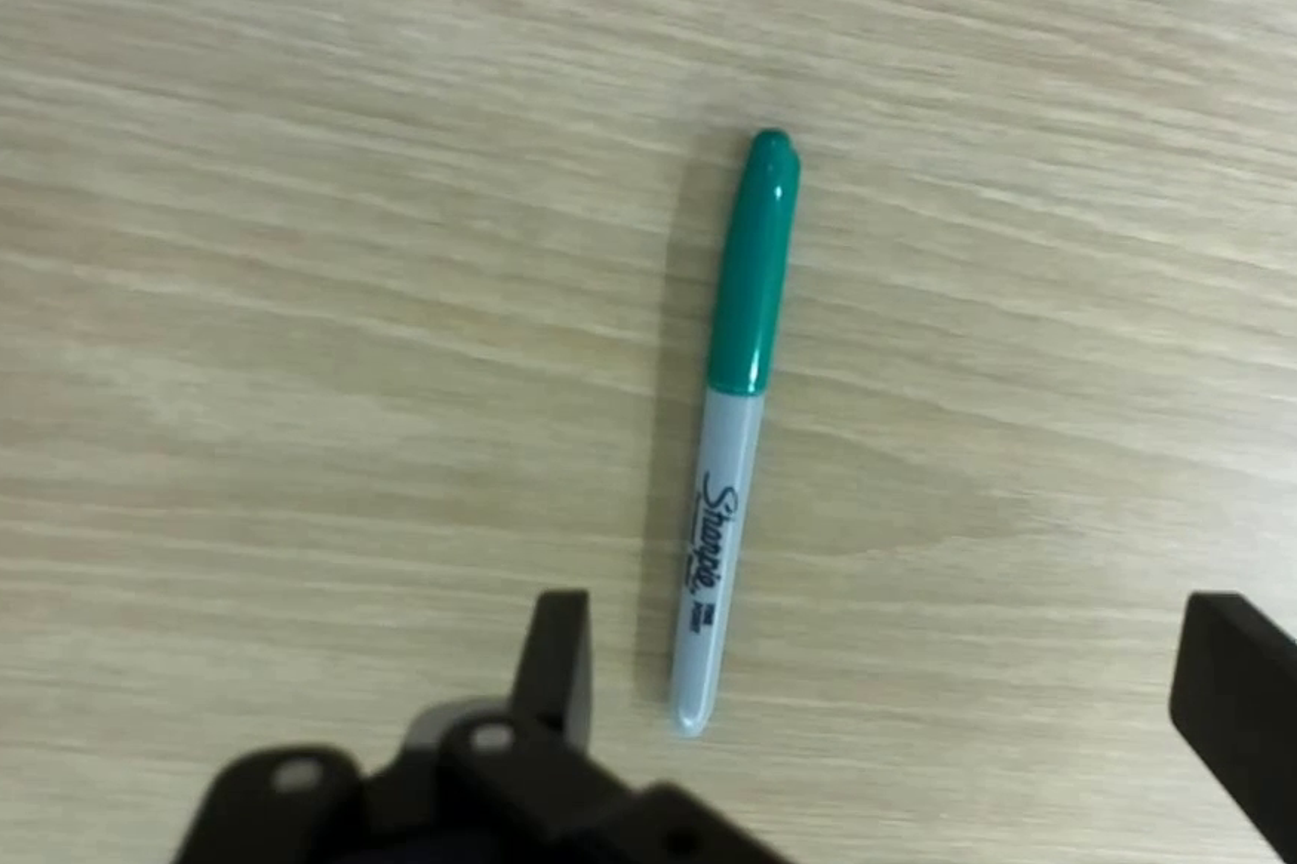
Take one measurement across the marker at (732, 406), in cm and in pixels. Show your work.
Actual size ~ 13.1 cm
Endpoints: (683, 732), (774, 130)
Size in the image = sqrt((774 - 683)**2 + (732 - 130)**2) = 609 px
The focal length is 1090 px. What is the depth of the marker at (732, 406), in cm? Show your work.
Depth = focal length * actual size / size in the image = 1090 * 13.1 / 609 = 23.4 cm
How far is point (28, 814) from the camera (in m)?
0.246
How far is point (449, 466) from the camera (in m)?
0.226
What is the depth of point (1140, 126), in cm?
21.7
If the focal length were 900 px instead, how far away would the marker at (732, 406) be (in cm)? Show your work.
Depth = focal length * actual size / size in the image = 900 * 13.1 / 609 = 19.4 cm
